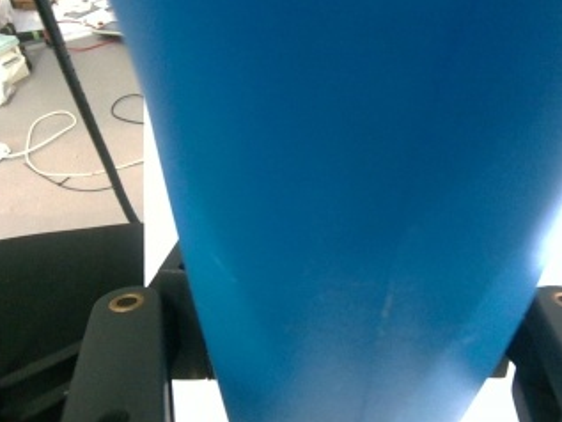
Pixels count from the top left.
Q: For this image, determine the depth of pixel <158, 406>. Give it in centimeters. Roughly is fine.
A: roughly 5 cm
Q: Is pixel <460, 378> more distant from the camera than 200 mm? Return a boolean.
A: false
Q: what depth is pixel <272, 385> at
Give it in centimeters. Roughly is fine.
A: roughly 7 cm
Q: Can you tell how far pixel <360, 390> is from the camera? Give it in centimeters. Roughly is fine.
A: roughly 7 cm
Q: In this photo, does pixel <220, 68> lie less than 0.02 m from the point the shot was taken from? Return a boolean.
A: false
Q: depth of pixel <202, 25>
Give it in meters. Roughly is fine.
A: roughly 0.04 m
